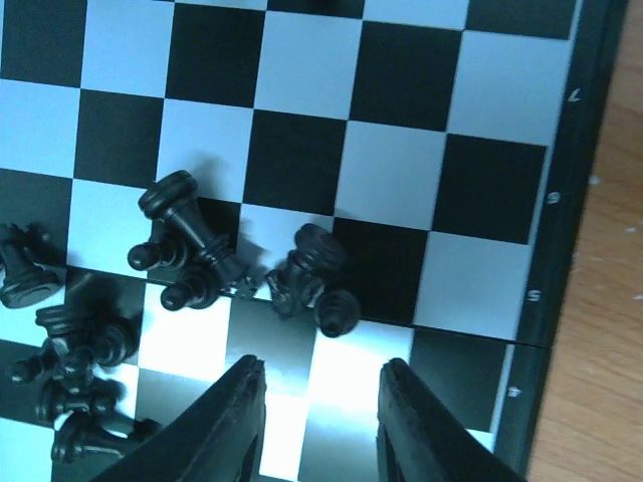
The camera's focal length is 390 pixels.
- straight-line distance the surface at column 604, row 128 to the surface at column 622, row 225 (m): 0.03
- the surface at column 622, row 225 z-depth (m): 0.14
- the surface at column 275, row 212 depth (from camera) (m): 0.13
